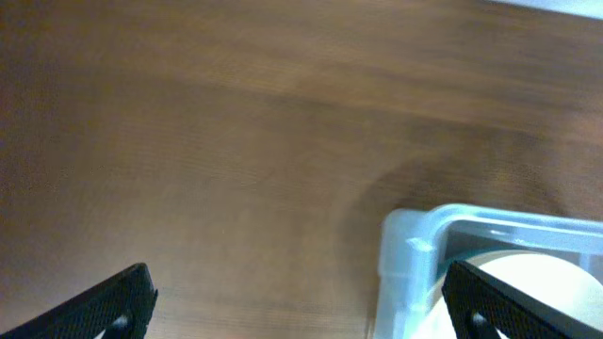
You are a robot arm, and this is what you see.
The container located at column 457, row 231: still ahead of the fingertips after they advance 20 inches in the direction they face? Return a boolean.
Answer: false
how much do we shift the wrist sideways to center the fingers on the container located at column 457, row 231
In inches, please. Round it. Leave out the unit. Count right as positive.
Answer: 7
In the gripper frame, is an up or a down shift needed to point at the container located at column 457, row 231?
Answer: down
